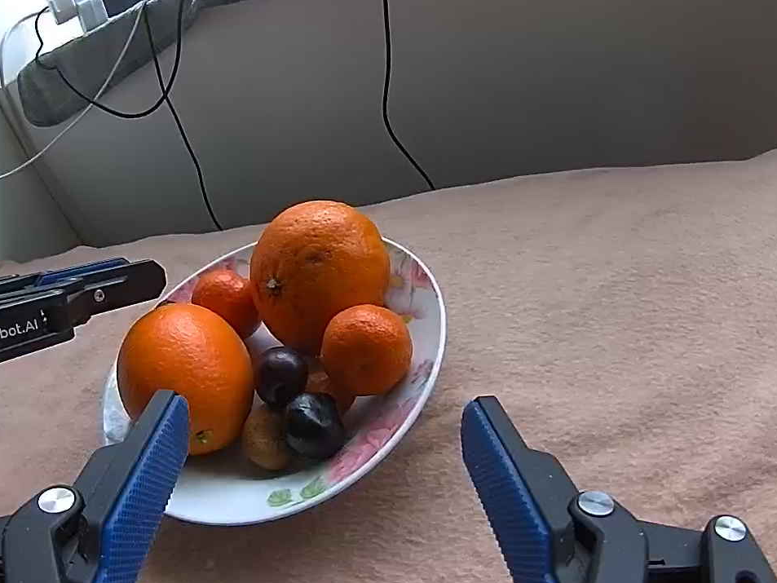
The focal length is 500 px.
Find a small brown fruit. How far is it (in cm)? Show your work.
Pixel: (267, 439)
Edge pixels: (254, 406), (271, 472)
Apparent span = √((271 - 254)² + (472 - 406)²) = 68 px
True span ≈ 2.9 cm
Distance from the camera = focal length · true span / apparent span = 500 · 2.9 / 68 = 21.3 cm
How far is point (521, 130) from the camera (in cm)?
42.4
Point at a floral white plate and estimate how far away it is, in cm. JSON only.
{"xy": [229, 505], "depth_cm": 17.9}
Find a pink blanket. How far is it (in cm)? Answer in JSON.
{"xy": [602, 329], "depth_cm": 20.9}
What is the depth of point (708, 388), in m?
0.162
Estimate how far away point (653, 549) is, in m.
0.063
